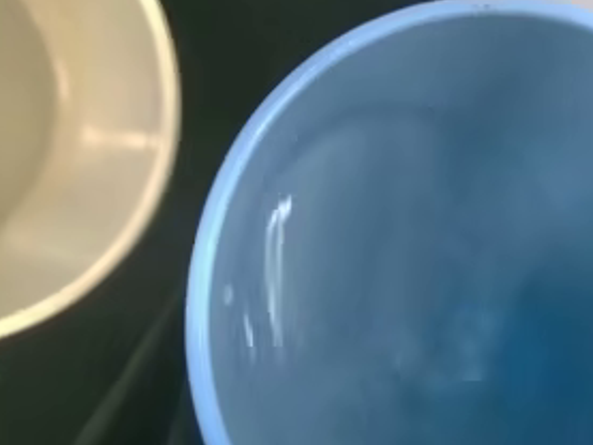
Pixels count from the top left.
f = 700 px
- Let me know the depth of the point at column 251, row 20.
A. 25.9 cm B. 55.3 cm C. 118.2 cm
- A
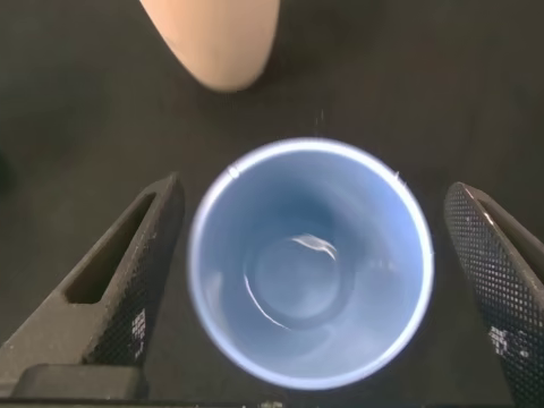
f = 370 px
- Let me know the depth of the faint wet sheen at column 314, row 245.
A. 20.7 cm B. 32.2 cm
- A
